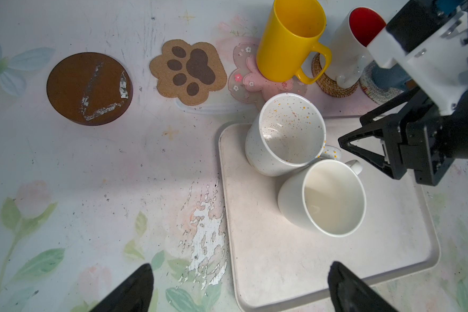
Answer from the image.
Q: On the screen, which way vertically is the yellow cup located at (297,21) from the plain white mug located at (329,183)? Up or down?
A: Up.
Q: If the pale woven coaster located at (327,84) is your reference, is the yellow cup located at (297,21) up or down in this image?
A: Up.
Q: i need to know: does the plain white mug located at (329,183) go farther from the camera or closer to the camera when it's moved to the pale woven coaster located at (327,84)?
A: Farther.
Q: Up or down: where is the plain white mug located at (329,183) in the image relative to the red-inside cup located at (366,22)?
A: Down.
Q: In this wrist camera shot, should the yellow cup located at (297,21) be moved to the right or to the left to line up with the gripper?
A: Left.
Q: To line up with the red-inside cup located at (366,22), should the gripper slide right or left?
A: Right.
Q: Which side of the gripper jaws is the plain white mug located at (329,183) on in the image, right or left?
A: Right.
